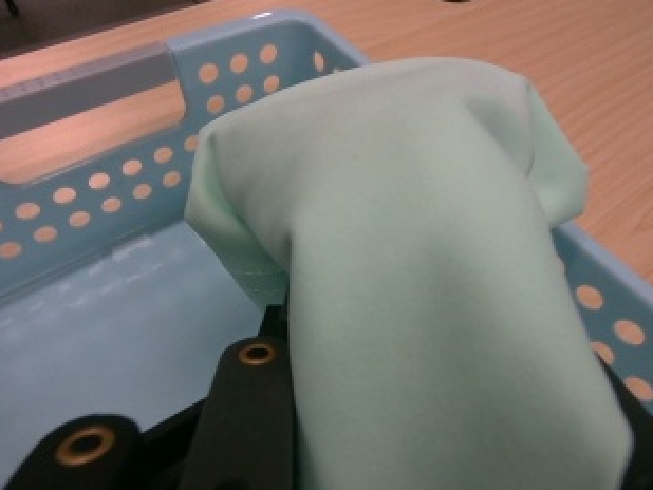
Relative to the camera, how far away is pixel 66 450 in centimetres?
6.2

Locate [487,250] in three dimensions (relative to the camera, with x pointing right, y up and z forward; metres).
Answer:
(0.024, -0.001, 0.069)

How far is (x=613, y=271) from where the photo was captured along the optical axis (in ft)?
0.44

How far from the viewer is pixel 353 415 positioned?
0.229 feet

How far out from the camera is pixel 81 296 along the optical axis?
0.21 meters

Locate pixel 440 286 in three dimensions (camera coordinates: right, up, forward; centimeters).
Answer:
(1.8, -0.6, 7.0)

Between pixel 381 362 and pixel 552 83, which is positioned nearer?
pixel 381 362

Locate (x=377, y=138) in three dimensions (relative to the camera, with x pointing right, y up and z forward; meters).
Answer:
(0.009, 0.019, 0.083)

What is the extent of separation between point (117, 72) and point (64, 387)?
0.13m

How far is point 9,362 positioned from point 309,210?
179 millimetres

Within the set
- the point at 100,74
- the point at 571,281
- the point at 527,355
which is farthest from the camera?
the point at 100,74

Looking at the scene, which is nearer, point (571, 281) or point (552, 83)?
point (571, 281)

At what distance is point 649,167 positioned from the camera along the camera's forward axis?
11.11 inches

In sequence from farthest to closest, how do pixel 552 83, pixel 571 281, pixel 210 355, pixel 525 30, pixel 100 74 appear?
pixel 525 30
pixel 552 83
pixel 210 355
pixel 100 74
pixel 571 281

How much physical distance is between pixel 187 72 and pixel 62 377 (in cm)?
13.7

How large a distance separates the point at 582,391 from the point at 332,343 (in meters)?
0.04

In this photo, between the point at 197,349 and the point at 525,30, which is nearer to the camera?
the point at 197,349

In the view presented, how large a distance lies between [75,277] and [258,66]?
13.1 centimetres

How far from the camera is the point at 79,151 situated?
270mm

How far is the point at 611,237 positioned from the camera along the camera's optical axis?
0.813 ft

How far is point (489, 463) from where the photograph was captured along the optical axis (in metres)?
0.06

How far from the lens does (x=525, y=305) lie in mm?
65
